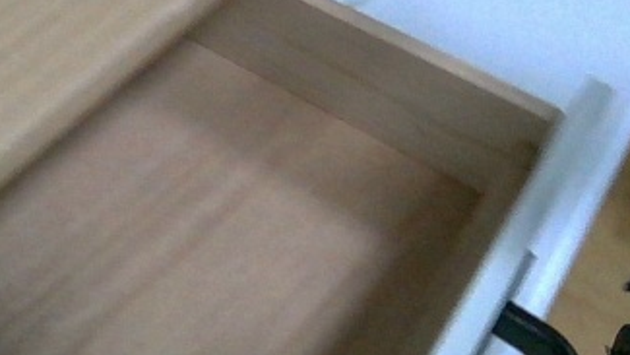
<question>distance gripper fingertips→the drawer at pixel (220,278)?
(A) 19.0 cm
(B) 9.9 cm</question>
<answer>A</answer>
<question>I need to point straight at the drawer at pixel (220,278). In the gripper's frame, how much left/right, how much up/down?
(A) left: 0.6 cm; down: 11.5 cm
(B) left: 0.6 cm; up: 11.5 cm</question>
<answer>A</answer>
